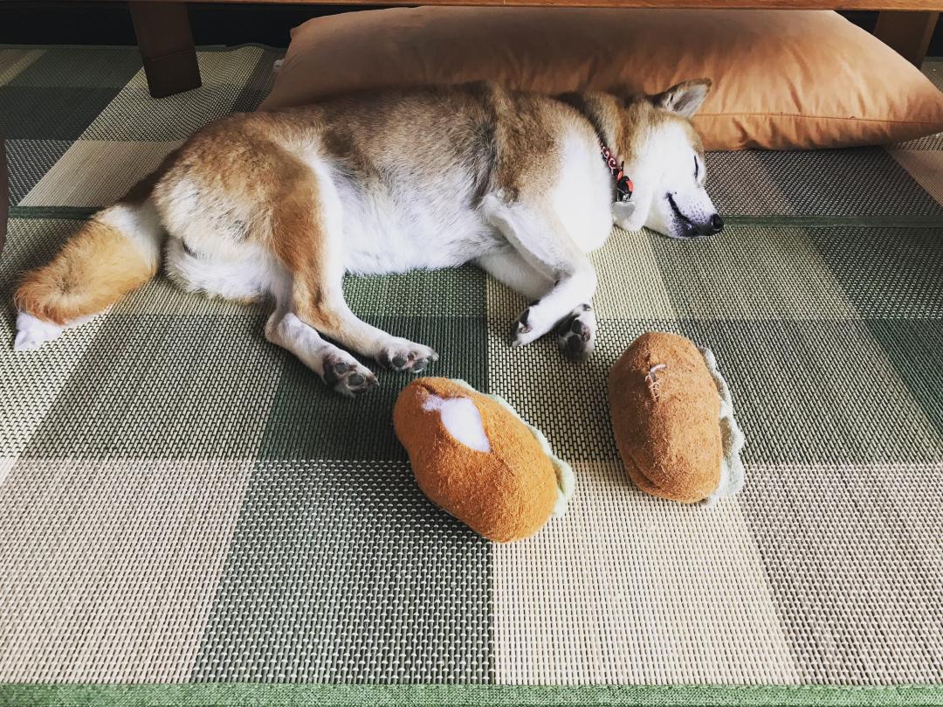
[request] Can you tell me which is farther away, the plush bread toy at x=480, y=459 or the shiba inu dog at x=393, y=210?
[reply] shiba inu dog
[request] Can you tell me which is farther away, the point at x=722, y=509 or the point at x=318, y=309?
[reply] point at x=318, y=309
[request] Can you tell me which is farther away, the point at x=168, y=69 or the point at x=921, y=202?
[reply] point at x=168, y=69
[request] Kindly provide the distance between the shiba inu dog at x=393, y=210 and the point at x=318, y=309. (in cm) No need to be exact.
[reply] 19
